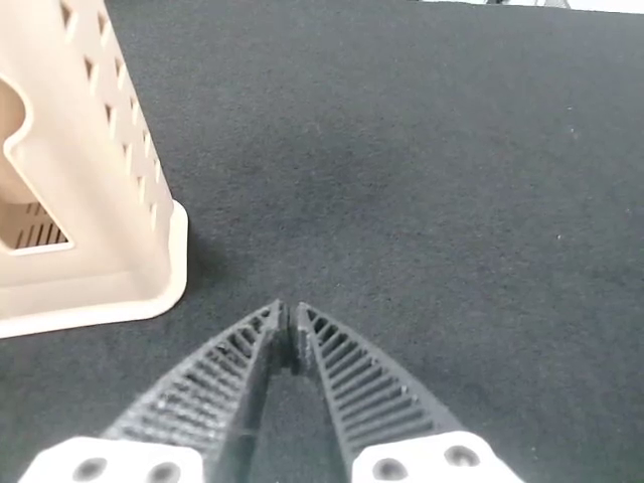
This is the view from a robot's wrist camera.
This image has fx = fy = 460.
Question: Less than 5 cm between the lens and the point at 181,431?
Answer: No.

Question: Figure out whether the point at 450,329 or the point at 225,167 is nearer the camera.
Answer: point at 450,329

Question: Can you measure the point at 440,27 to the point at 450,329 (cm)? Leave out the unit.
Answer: 25.0

